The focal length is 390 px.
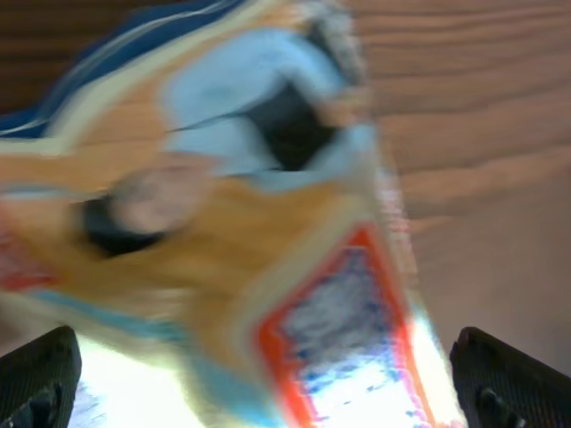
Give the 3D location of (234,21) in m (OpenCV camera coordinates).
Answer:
(-0.016, -0.061, 0.121)

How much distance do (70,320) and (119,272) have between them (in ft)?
0.063

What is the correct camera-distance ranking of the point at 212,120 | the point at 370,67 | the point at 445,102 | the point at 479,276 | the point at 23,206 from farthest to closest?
the point at 479,276
the point at 445,102
the point at 370,67
the point at 212,120
the point at 23,206

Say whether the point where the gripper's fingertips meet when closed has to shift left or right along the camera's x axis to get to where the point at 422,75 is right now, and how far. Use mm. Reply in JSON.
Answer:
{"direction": "right", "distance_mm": 64}

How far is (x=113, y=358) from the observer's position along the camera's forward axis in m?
0.114

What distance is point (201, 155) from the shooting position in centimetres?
12.2

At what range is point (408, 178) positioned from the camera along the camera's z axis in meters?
0.166

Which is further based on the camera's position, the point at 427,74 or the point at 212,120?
the point at 427,74

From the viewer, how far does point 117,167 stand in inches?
4.37

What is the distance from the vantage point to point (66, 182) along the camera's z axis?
0.104m

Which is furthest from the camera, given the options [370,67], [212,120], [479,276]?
[479,276]

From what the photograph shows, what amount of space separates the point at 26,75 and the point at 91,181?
3.2 cm

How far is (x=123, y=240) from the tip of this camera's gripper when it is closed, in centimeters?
5.2

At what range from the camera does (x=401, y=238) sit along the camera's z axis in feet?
0.548

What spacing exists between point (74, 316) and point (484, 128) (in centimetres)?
18.6

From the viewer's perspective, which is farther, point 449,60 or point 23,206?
point 449,60

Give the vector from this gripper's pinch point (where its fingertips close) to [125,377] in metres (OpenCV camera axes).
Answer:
(-0.043, 0.017, 0.021)

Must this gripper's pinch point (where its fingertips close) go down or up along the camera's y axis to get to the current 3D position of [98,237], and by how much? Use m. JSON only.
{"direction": "up", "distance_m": 0.027}

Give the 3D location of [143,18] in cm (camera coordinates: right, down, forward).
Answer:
(-4.2, -5.8, 11.1)

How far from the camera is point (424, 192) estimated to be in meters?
0.171

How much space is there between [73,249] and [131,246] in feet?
0.052

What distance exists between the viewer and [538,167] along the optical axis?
0.208 meters

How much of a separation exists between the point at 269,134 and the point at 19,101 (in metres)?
0.073

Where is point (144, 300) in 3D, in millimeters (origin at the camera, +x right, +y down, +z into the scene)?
(-43, 26, 115)

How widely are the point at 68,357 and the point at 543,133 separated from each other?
0.763 ft

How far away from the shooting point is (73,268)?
0.348 feet

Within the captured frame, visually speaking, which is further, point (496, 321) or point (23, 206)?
point (496, 321)
